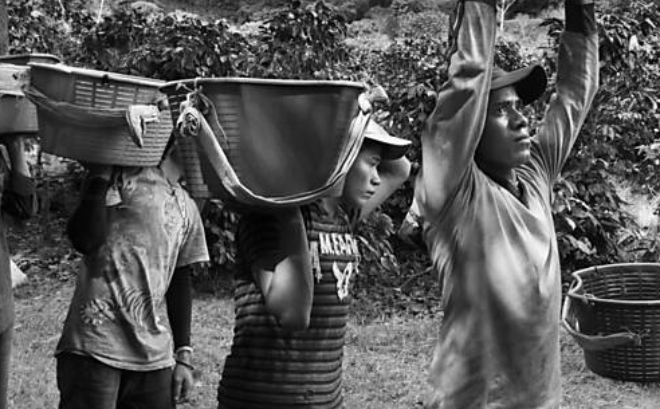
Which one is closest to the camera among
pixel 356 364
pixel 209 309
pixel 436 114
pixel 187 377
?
pixel 436 114

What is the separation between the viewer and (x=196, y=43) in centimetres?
861

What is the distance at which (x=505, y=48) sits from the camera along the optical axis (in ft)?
28.8

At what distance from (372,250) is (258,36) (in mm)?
2279

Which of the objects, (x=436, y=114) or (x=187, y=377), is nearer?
(x=436, y=114)

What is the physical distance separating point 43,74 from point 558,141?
1.65 metres

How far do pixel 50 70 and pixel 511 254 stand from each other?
1.58 m

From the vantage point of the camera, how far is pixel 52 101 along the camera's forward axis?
3162 mm

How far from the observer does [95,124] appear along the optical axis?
3169mm

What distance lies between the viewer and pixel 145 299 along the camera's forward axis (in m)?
3.48

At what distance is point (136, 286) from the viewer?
11.5 ft

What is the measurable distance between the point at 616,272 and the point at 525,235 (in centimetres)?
109

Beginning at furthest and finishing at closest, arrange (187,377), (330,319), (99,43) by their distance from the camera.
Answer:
(99,43) > (187,377) > (330,319)

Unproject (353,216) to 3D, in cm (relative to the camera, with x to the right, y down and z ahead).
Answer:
(8, 4, 307)

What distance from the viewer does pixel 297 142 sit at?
2.59 metres

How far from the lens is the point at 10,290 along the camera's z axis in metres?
3.86

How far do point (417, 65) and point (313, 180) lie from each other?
653 cm

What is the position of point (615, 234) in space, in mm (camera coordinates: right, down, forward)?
(2436, 258, 8093)

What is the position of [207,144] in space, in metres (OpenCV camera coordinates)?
(-0.32, -0.16, 2.57)

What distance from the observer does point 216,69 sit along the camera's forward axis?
8.56 meters

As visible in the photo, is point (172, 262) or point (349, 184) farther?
point (172, 262)

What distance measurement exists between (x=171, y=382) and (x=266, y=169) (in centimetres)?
129

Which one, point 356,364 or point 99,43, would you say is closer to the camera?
point 356,364
